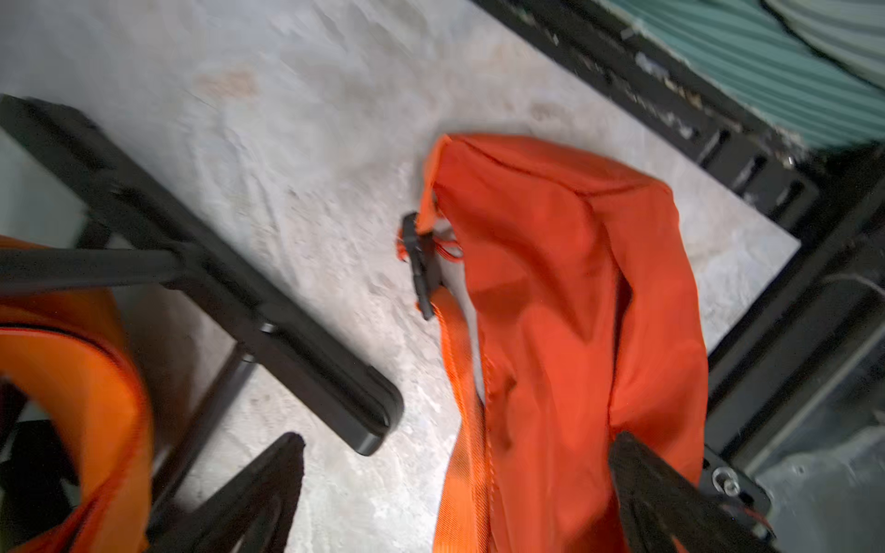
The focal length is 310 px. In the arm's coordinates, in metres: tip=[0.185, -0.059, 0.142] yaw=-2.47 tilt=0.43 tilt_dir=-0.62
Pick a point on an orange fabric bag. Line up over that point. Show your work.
Orange fabric bag: pixel (582, 291)
Going straight down, the gripper lands at: (475, 335)
Offset right in the picture ≈ 0.062 m
Offset up in the picture ≈ 0.038 m
Picture right, in the arm's axes = (cos(yaw), sin(yaw)) = (cos(-2.47), sin(-2.47)) = (-0.783, -0.622)
Picture up, in the arm's axes = (-sin(yaw), cos(yaw)) = (0.622, -0.783)
Move = offset right × picture right + offset up × picture up = 0.062 × (-0.783, -0.622) + 0.038 × (0.622, -0.783) = (-0.025, -0.068) m
Goal = tip + move = (0.185, -0.059) + (-0.025, -0.068) = (0.160, -0.127) m
Distance to move = √((-0.025)² + (-0.068)²) = 0.072 m
Lined up to begin with (within 0.02 m)? 0.072 ≥ 0.02, so no
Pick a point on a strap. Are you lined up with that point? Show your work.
Strap: pixel (462, 523)
Going straight down, the gripper lands at: (475, 335)
Offset right in the picture ≈ -0.009 m
Offset up in the picture ≈ -0.130 m
Picture right, in the arm's axes = (cos(yaw), sin(yaw)) = (cos(-2.47), sin(-2.47)) = (-0.783, -0.622)
Picture up, in the arm's axes = (-sin(yaw), cos(yaw)) = (0.622, -0.783)
Move = offset right × picture right + offset up × picture up = -0.009 × (-0.783, -0.622) + (-0.130) × (0.622, -0.783) = (-0.074, 0.107) m
Goal = tip + move = (0.185, -0.059) + (-0.074, 0.107) = (0.111, 0.048) m
Distance to move = √((-0.074)² + 0.107²) = 0.130 m
Lined up (within 0.02 m)? 0.130 ≥ 0.02, so no
